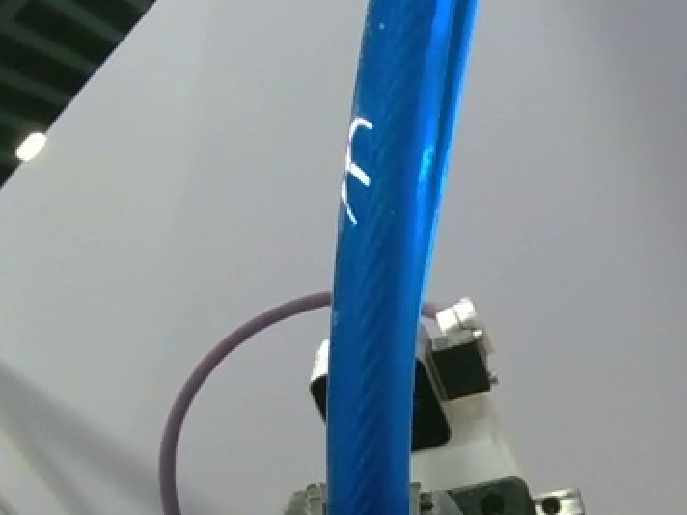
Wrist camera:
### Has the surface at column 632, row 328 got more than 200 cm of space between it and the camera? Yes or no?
no

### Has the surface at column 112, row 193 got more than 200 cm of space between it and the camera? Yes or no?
no

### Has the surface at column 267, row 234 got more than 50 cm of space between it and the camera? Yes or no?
yes

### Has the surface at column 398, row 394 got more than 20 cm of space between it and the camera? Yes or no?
no

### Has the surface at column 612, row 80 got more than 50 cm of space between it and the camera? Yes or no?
yes

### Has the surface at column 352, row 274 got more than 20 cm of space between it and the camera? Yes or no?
no

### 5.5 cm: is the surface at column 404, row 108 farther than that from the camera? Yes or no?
yes

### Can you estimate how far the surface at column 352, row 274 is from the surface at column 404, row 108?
The distance separating the surface at column 404, row 108 and the surface at column 352, row 274 is roughly 2.3 cm.

